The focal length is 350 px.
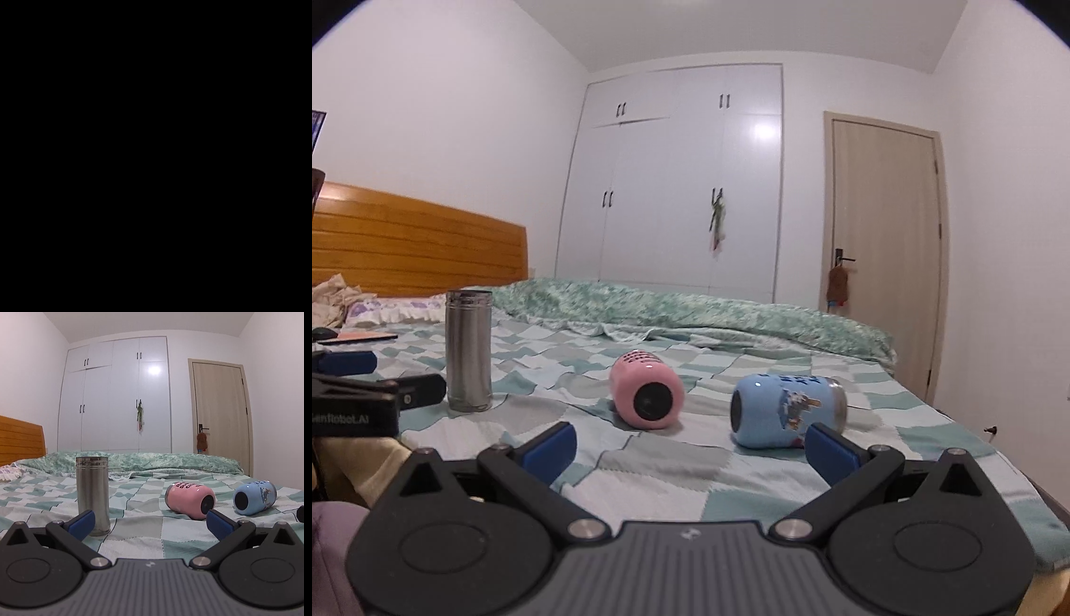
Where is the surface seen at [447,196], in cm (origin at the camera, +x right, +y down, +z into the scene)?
(-142.9, -85.6, 155.8)

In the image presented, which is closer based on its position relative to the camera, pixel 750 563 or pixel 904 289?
pixel 750 563

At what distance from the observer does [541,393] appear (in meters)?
0.468

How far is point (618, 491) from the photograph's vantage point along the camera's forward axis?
0.247 meters

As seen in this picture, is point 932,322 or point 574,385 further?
point 932,322

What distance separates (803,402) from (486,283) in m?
2.107

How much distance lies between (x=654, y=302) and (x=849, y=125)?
2052 millimetres

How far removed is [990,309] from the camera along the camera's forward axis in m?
1.435

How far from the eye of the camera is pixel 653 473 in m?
0.276

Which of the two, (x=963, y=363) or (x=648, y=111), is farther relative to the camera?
(x=648, y=111)

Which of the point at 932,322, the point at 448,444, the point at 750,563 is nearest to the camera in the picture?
the point at 750,563

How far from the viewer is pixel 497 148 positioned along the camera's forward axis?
6.020 ft

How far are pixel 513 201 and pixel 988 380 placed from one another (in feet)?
10.443

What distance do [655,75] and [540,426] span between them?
10.229 feet

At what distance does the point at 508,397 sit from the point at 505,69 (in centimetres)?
253.2

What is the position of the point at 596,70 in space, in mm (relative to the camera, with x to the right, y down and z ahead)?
(-915, -2567, 2495)

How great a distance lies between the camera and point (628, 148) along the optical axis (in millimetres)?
2480

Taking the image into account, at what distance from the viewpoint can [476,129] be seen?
160.9 cm

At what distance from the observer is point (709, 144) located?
7.584 ft

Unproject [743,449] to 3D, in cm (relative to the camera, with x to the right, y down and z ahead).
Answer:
(5.3, 11.3, 35.9)

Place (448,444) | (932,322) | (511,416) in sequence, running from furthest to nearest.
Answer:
(932,322), (511,416), (448,444)

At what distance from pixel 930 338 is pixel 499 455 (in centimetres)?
257.3

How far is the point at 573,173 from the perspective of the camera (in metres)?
2.622
